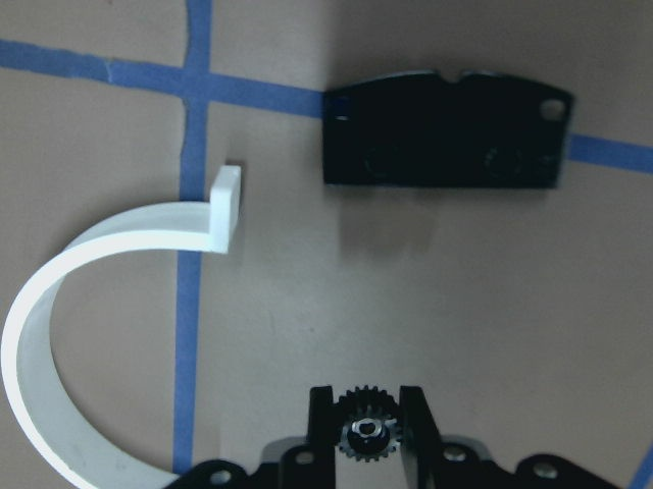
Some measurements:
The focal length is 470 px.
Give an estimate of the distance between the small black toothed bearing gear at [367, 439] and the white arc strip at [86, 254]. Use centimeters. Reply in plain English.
The Euclidean distance from the small black toothed bearing gear at [367, 439] to the white arc strip at [86, 254] measures 11.7 cm.
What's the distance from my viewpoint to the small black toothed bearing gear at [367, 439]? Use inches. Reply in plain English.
The distance from the camera to the small black toothed bearing gear at [367, 439] is 6.0 in.
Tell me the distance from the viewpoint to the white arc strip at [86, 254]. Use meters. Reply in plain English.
In camera coordinates, the white arc strip at [86, 254] has a depth of 0.168 m.
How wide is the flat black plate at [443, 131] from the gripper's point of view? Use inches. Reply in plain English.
The flat black plate at [443, 131] is roughly 1.5 in across.
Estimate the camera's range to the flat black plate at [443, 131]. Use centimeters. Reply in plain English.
The distance between the lens and the flat black plate at [443, 131] is 16.5 cm.
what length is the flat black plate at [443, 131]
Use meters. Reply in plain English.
The actual length of the flat black plate at [443, 131] is close to 0.087 m.
